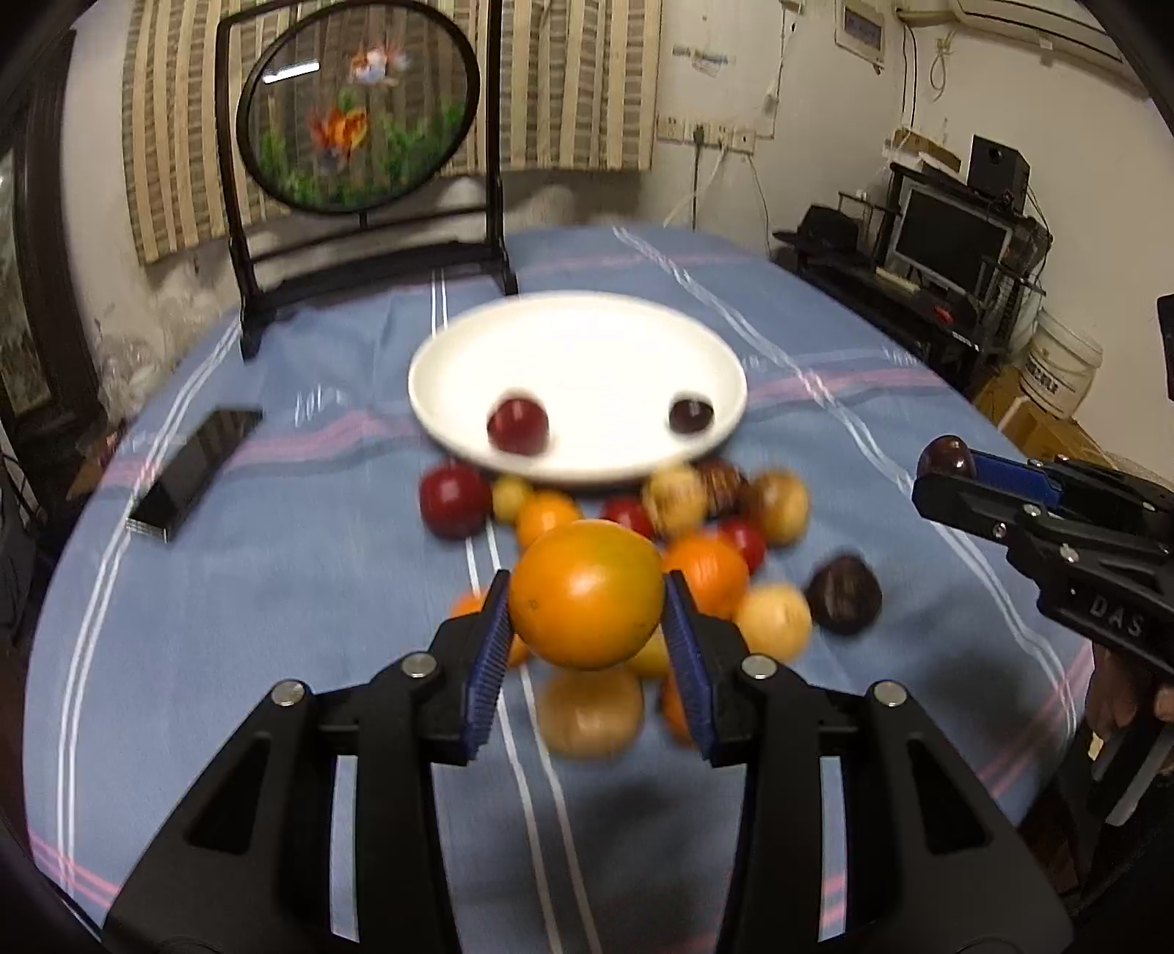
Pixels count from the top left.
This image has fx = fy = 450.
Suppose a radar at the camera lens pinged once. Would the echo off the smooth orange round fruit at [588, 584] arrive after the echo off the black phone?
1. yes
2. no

2.

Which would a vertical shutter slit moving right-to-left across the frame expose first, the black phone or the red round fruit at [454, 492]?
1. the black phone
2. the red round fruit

2.

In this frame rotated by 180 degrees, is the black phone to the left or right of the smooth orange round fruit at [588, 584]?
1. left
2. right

2.

